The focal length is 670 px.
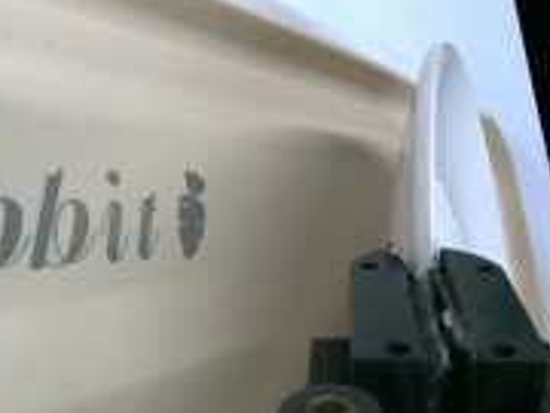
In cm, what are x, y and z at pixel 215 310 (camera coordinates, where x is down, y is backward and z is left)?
(2.4, -15.4, 1.3)

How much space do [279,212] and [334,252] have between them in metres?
0.030

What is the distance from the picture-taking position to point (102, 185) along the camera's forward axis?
0.134m

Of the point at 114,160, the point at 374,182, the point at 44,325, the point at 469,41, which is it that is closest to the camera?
the point at 44,325

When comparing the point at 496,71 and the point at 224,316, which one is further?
the point at 496,71

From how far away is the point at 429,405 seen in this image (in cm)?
8.0

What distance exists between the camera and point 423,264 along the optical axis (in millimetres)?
127

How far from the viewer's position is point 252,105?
18.3 cm

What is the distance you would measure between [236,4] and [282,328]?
0.082 meters

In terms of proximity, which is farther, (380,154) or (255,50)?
(380,154)

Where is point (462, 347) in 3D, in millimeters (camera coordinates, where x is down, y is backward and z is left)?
(18, -83, -25)

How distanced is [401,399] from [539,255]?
0.393m

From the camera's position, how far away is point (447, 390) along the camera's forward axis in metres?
0.086

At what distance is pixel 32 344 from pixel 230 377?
2.03 inches

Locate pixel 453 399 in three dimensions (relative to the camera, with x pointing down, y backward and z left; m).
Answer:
(0.026, -0.085, -0.024)

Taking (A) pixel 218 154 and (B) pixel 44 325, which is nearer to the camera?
(B) pixel 44 325

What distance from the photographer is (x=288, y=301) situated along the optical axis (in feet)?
0.588

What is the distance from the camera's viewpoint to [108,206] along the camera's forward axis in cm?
13.4

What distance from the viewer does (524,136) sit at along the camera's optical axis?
0.482m

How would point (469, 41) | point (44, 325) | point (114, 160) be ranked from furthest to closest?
point (469, 41) > point (114, 160) > point (44, 325)

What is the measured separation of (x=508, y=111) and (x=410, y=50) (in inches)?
6.98

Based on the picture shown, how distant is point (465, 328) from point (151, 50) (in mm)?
99

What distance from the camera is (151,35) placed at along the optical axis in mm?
154
